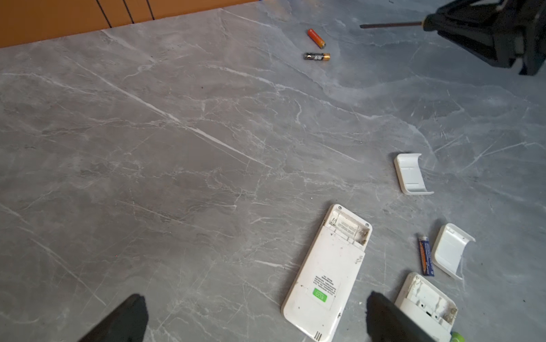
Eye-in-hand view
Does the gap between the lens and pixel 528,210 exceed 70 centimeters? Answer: No.
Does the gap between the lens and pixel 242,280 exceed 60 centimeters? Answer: No.
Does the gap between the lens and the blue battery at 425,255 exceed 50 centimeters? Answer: No.
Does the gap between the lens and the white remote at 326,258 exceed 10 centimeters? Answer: Yes.
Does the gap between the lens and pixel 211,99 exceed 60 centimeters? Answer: No.
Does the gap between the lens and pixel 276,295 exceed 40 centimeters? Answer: No.
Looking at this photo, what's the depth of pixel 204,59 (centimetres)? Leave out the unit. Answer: 37.9
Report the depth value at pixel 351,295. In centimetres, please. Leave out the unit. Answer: 26.5
